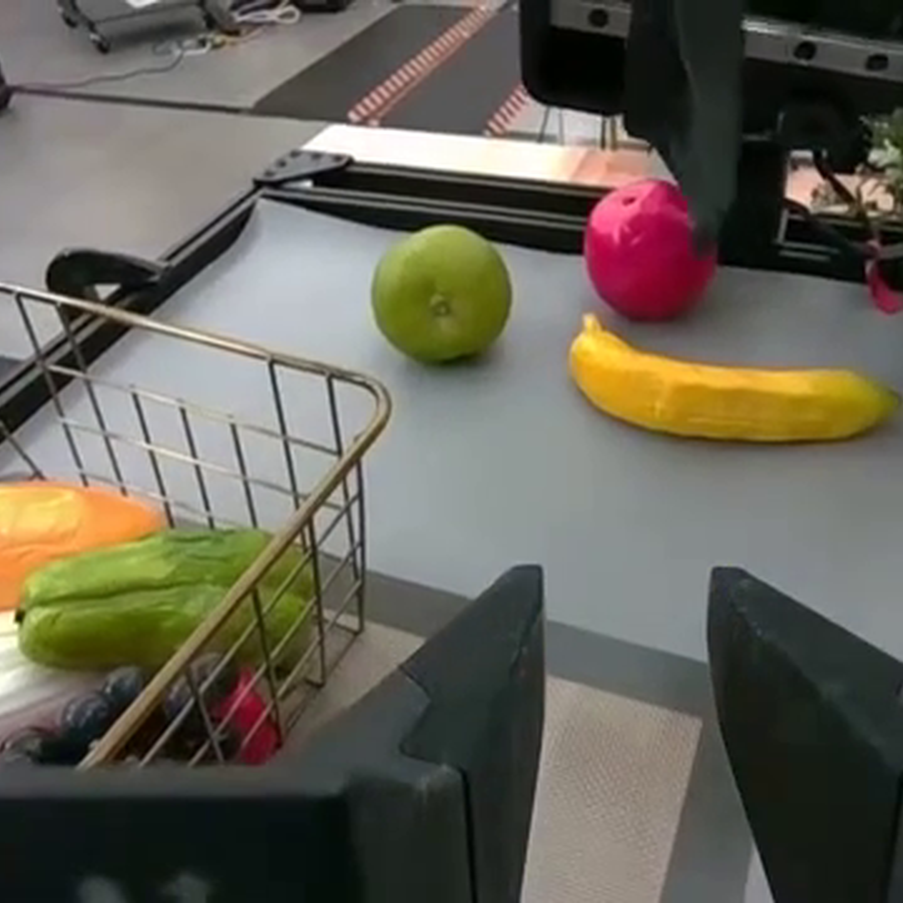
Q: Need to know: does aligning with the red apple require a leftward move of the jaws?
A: no
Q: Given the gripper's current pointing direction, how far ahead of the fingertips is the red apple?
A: 390 mm
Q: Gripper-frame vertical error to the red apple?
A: up: 9 mm
